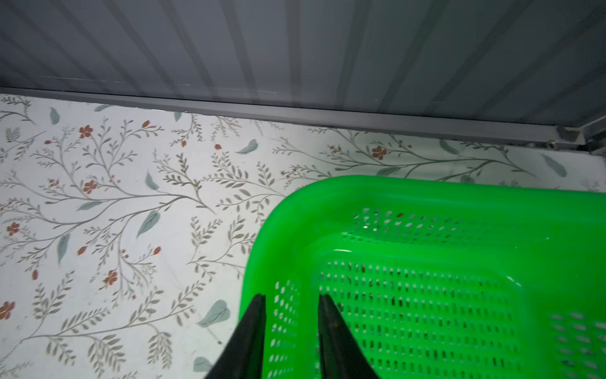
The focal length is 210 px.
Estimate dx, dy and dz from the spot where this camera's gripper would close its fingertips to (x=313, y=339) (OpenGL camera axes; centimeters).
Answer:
(2.0, -7.6, -9.1)

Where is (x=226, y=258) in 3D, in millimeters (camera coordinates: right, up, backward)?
(-67, -71, -218)

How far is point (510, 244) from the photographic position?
172 millimetres

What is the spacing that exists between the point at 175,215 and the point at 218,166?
0.07m

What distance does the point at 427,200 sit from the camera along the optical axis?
0.13 m

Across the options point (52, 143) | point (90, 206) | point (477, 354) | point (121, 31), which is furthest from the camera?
point (52, 143)

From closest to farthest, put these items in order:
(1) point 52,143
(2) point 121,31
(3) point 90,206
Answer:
(2) point 121,31
(3) point 90,206
(1) point 52,143

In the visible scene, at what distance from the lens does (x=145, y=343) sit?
200mm

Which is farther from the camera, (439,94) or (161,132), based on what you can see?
(161,132)

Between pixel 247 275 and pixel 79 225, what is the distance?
9.43 inches

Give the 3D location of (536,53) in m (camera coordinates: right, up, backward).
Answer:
(0.212, 0.106, -0.184)

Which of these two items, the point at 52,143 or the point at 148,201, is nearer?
the point at 148,201

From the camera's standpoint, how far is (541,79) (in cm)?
20.4

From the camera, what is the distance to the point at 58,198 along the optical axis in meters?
0.25

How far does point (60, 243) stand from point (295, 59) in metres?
0.32

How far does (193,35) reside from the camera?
0.21 meters

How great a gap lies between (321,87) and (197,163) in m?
0.17

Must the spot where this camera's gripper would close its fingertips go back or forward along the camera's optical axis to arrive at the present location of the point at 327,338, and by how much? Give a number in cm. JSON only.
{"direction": "back", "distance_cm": 2.1}

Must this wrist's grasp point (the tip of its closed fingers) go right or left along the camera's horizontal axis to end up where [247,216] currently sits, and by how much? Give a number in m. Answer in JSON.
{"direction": "left", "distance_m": 0.047}

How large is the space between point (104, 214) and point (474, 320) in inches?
15.07

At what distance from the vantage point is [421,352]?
0.18 meters

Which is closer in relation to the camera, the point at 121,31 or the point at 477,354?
the point at 477,354

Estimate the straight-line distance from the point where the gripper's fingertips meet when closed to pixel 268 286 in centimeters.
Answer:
4.5

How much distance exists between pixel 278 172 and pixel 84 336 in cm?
24.1

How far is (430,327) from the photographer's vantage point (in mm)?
185

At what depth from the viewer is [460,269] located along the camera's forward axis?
0.642 feet

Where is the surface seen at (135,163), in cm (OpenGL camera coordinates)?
(-18.8, 2.4, -25.7)
